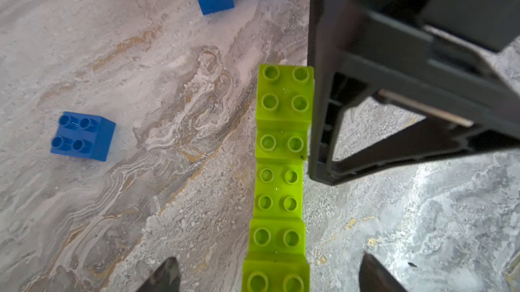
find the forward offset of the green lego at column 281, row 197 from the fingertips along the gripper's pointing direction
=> 0.049m.
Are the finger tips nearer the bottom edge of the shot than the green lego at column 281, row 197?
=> Yes.
